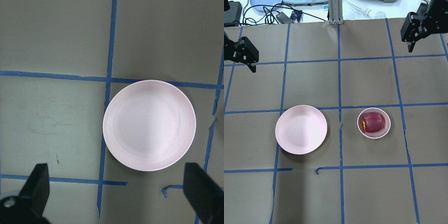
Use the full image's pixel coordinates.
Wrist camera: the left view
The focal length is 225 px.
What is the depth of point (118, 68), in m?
0.479
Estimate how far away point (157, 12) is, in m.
0.459
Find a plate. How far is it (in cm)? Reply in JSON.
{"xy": [148, 125], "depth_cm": 49.6}
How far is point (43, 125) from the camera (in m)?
0.501
